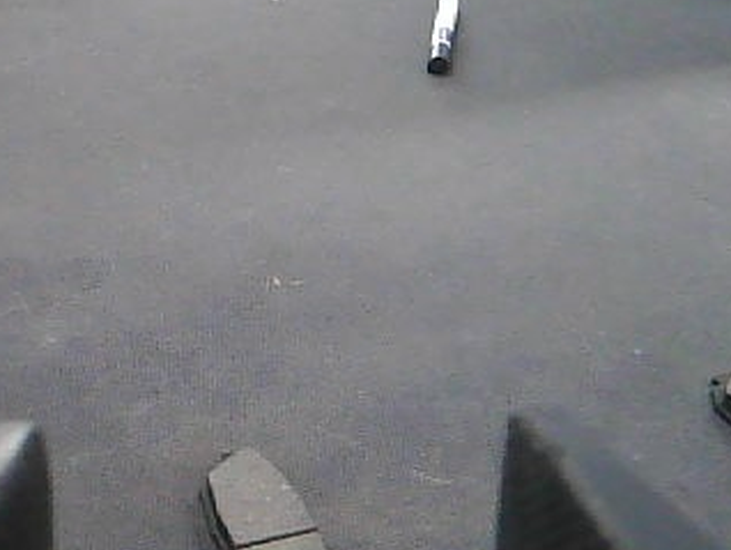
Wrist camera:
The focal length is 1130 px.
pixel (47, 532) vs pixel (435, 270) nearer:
Pixel (47, 532)
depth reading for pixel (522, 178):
71cm
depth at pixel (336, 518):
45cm
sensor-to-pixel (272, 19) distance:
90cm
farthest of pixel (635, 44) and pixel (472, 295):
Pixel (635, 44)
